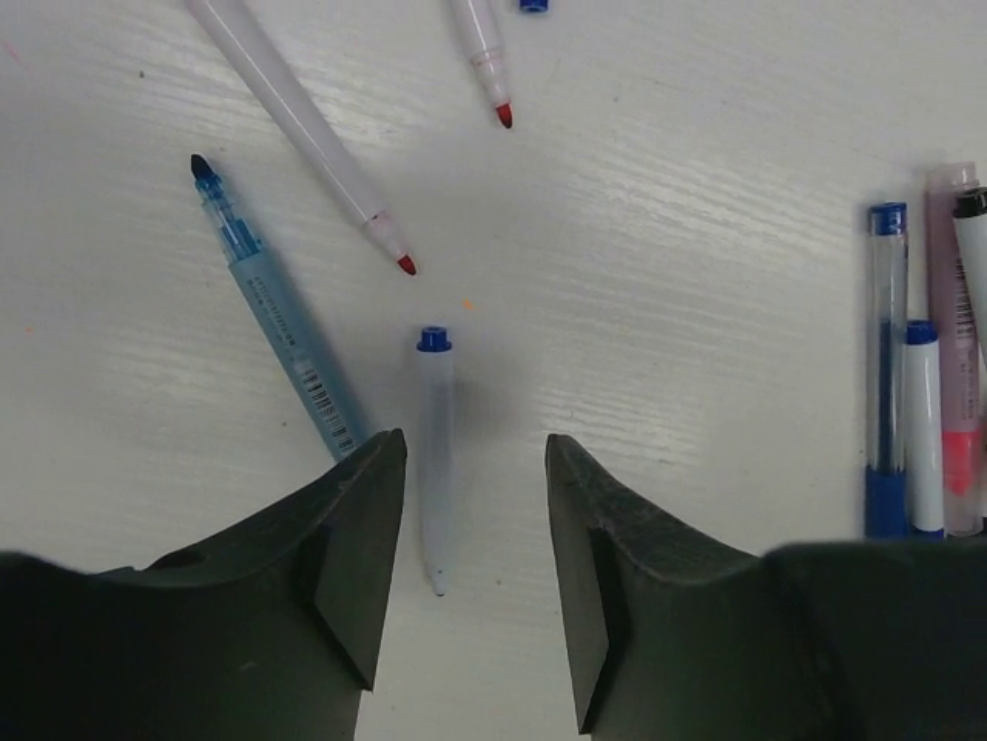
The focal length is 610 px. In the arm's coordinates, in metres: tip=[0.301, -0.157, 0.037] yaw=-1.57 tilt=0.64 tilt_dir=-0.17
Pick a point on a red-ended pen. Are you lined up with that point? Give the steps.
Red-ended pen: pixel (491, 65)
Going straight down, the gripper lands at: (466, 412)
Offset right in the image ≈ 0.007 m
Offset up in the image ≈ 0.089 m
Image right, in the arm's axes = (cos(yaw), sin(yaw)) = (cos(-1.57), sin(-1.57)) = (0.001, -1.000)
Image up, in the arm's axes = (-sin(yaw), cos(yaw)) = (1.000, 0.001)
Move = offset right × image right + offset up × image up = 0.007 × (0.001, -1.000) + 0.089 × (1.000, 0.001) = (0.089, -0.007) m
Goal = tip + move = (0.301, -0.157) + (0.089, -0.007) = (0.390, -0.164) m
Length of the move = √(0.089² + (-0.007)²) = 0.089 m
Lined up (within 0.02 m)? 0.089 ≥ 0.02, so no
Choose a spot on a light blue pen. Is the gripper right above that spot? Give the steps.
Light blue pen: pixel (310, 366)
Going straight down, the gripper lands at: (466, 412)
Offset right in the image ≈ -0.040 m
Offset up in the image ≈ 0.017 m
Image right, in the arm's axes = (cos(yaw), sin(yaw)) = (cos(-1.57), sin(-1.57)) = (0.001, -1.000)
Image up, in the arm's axes = (-sin(yaw), cos(yaw)) = (1.000, 0.001)
Move = offset right × image right + offset up × image up = -0.040 × (0.001, -1.000) + 0.017 × (1.000, 0.001) = (0.017, 0.040) m
Goal = tip + move = (0.301, -0.157) + (0.017, 0.040) = (0.318, -0.117) m
Length of the move = √(0.017² + 0.040²) = 0.043 m
Lined up (within 0.02 m)? 0.043 ≥ 0.02, so no
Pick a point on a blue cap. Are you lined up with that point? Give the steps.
Blue cap: pixel (889, 216)
Going straight down, the gripper lands at: (466, 412)
Offset right in the image ≈ 0.118 m
Offset up in the image ≈ 0.054 m
Image right, in the arm's axes = (cos(yaw), sin(yaw)) = (cos(-1.57), sin(-1.57)) = (0.001, -1.000)
Image up, in the arm's axes = (-sin(yaw), cos(yaw)) = (1.000, 0.001)
Move = offset right × image right + offset up × image up = 0.118 × (0.001, -1.000) + 0.054 × (1.000, 0.001) = (0.054, -0.118) m
Goal = tip + move = (0.301, -0.157) + (0.054, -0.118) = (0.355, -0.275) m
Length of the move = √(0.054² + (-0.118)²) = 0.130 m
Lined up (within 0.02 m)? 0.130 ≥ 0.02, so no
